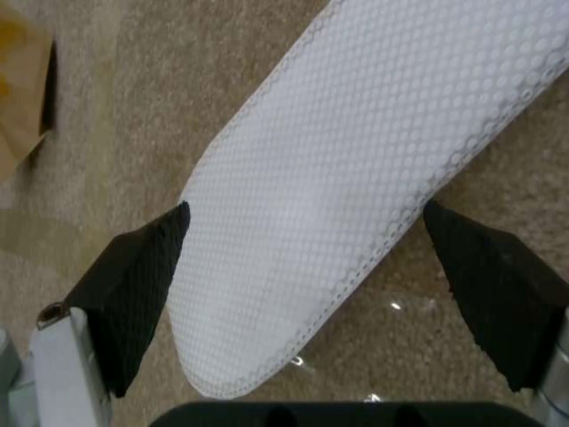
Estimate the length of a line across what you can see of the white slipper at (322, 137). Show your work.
Real size ≈ 10.0 cm
Opposite edges: (263, 82), (412, 223)
Size in the image = sqrt((412 - 263)^2 + (223 - 82)^2) = 205 px
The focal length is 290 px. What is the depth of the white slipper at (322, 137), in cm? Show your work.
Depth = focal length * real size / size in the image = 290 * 10.0 / 205 = 14.1 cm
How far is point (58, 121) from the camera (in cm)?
31.0
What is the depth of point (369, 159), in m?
0.134
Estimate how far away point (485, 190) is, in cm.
11.7
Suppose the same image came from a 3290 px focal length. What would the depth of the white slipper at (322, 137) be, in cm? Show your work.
Depth = focal length * real size / size in the image = 3290 * 10.0 / 205 = 160.5 cm
